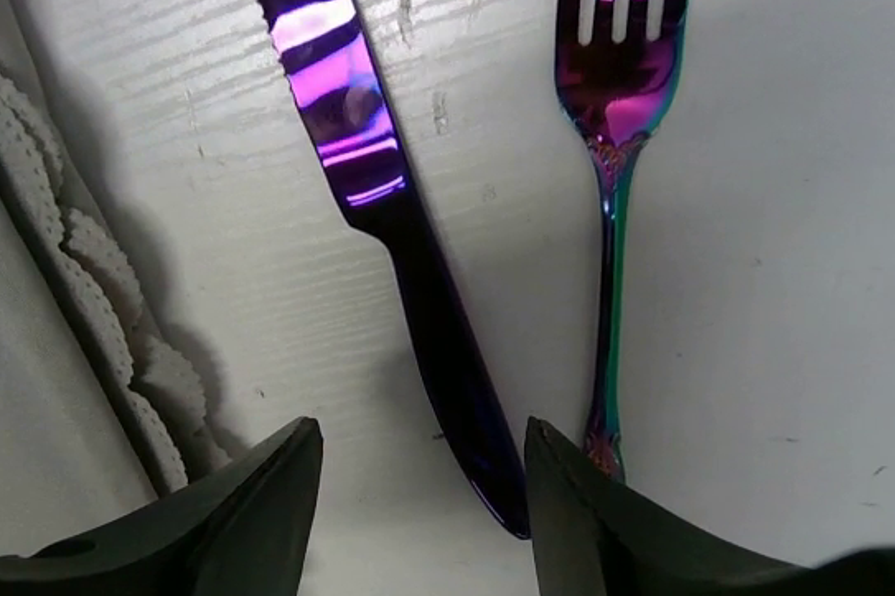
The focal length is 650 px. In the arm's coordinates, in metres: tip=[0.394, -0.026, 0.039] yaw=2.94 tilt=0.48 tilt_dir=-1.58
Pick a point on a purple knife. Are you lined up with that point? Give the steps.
Purple knife: pixel (399, 269)
Where the gripper would land: (434, 383)
Offset right in the image ≈ -0.010 m
Offset up in the image ≈ 0.032 m
Image right, in the arm's axes = (cos(yaw), sin(yaw)) = (cos(2.94), sin(2.94)) = (-0.980, 0.200)
Image up, in the arm's axes = (-sin(yaw), cos(yaw)) = (-0.200, -0.980)
Move = offset right * image right + offset up * image up = -0.010 * (-0.980, 0.200) + 0.032 * (-0.200, -0.980) = (0.003, -0.033) m
New position = tip + move = (0.394, -0.026) + (0.003, -0.033) = (0.397, -0.059) m
Distance to move = sqrt(0.003^2 + (-0.033)^2) = 0.033 m
Lined up (within 0.02 m)? 0.033 >= 0.02, so no
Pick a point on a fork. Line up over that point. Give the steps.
Fork: pixel (613, 203)
Where the gripper would land: (434, 383)
Offset right in the image ≈ 0.041 m
Offset up in the image ≈ 0.049 m
Image right, in the arm's axes = (cos(yaw), sin(yaw)) = (cos(2.94), sin(2.94)) = (-0.980, 0.200)
Image up, in the arm's axes = (-sin(yaw), cos(yaw)) = (-0.200, -0.980)
Move = offset right * image right + offset up * image up = 0.041 * (-0.980, 0.200) + 0.049 * (-0.200, -0.980) = (-0.050, -0.040) m
New position = tip + move = (0.394, -0.026) + (-0.050, -0.040) = (0.344, -0.066) m
Distance to move = sqrt((-0.050)^2 + (-0.040)^2) = 0.064 m
Lined up already (within 0.02 m)? 0.064 >= 0.02, so no
